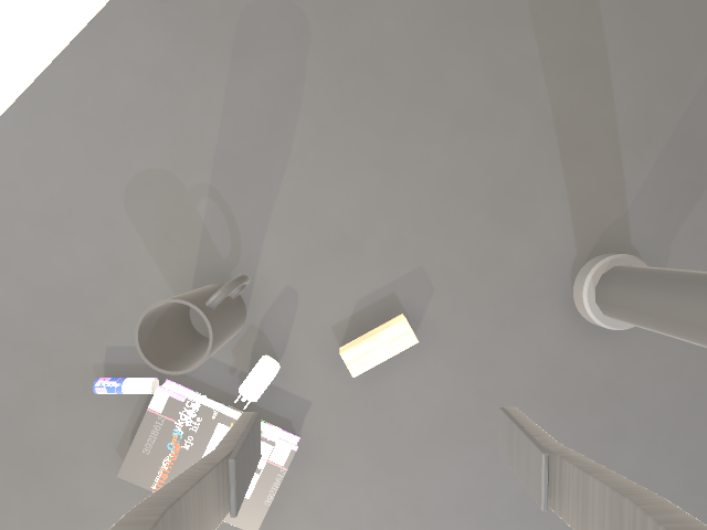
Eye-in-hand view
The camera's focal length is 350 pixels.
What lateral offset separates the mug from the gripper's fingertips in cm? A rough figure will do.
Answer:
20 to the left
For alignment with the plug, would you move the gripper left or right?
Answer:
left
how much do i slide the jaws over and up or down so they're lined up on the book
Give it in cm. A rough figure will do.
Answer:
19 to the left / 13 down
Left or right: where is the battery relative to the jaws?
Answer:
left
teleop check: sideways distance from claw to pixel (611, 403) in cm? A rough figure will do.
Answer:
31 to the right
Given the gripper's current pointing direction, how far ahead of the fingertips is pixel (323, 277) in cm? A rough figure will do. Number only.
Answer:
26
